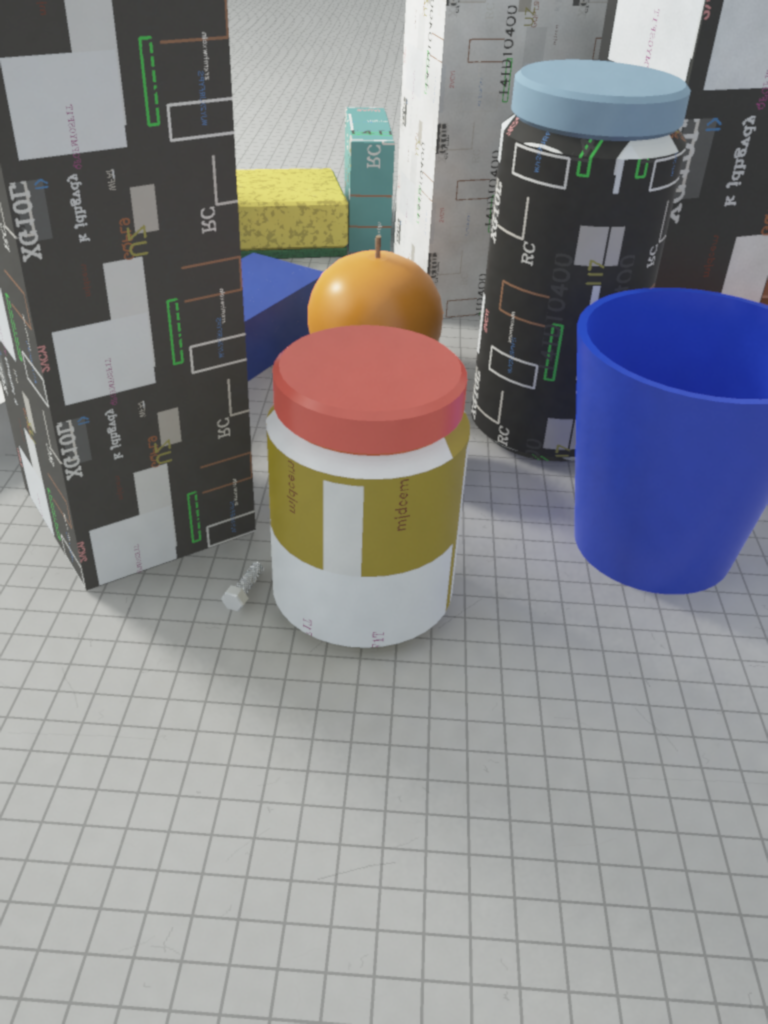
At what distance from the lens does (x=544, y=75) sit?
347 mm

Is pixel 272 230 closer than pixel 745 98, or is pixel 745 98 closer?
pixel 745 98

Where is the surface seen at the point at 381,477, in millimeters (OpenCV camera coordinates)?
(-1, -10, 269)

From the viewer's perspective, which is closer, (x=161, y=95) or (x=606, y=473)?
(x=161, y=95)

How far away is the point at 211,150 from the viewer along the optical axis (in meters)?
0.275

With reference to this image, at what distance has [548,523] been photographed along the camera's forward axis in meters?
0.379

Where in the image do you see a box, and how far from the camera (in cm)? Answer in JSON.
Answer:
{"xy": [368, 177], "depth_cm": 58.0}

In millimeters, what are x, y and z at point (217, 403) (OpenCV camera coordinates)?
(-58, -38, 324)

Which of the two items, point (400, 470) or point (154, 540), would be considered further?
point (154, 540)

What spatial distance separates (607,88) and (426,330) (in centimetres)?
13.8

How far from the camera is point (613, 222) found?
0.346 metres

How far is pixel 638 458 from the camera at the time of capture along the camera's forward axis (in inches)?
12.21

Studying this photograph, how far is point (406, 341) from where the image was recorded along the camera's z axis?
297 millimetres

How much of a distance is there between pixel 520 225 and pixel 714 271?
13.1cm

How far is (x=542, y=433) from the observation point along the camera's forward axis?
402mm

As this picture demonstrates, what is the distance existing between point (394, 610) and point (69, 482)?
11.5cm

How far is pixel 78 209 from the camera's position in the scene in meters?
0.263

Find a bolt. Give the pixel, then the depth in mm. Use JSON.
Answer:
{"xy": [242, 588], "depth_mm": 331}

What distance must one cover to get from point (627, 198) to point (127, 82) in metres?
0.183
